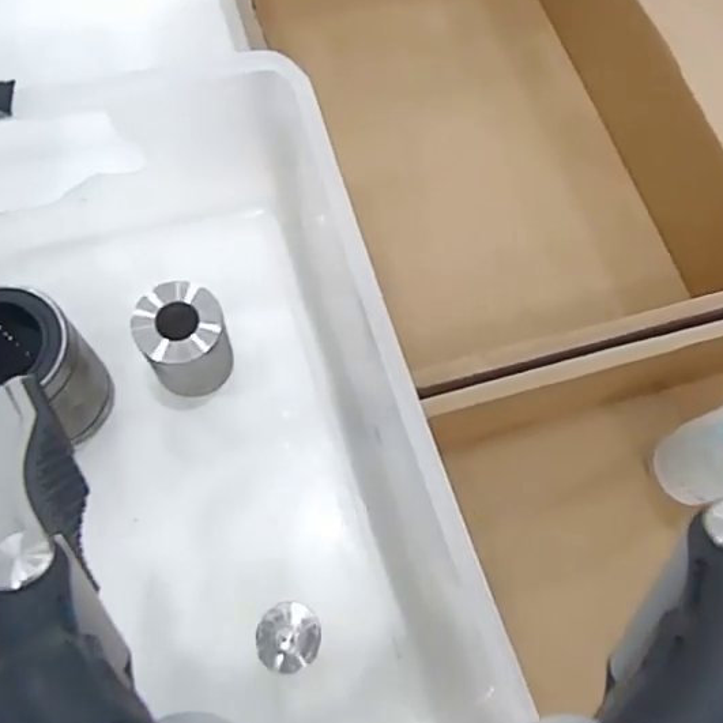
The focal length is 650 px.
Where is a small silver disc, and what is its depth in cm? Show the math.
Location: (289, 632)
Edge pixels: (287, 602), (287, 674)
Size in the image = 674 - 602 = 72 px
Real size ~ 2.9 cm
Depth = focal length * real size / size in the image = 650 * 2.9 / 72 = 26.2 cm
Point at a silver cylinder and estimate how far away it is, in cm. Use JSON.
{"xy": [181, 336], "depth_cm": 28.7}
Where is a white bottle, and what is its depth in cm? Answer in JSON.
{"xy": [714, 452], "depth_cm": 27.5}
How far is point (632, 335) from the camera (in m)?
0.283
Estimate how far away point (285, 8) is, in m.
0.409
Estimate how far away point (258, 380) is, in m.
0.322
